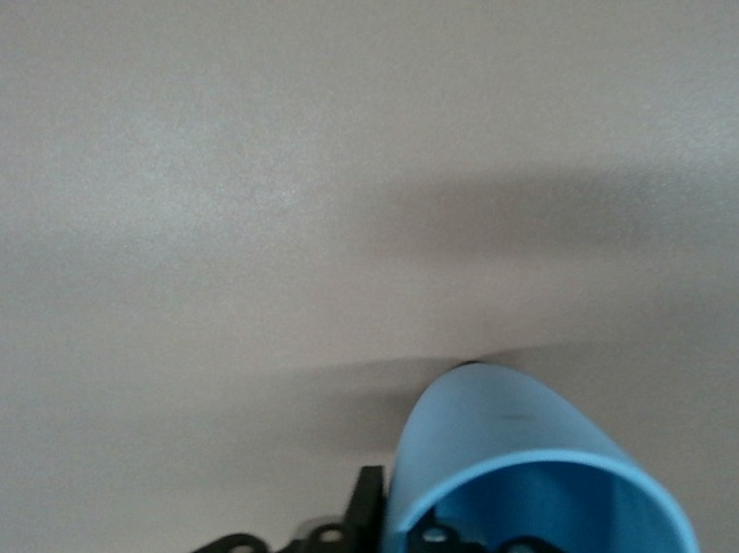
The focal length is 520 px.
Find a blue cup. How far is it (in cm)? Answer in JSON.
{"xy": [508, 463], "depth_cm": 11.9}
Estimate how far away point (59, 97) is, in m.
0.18
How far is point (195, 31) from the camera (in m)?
0.18
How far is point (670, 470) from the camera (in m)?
0.22
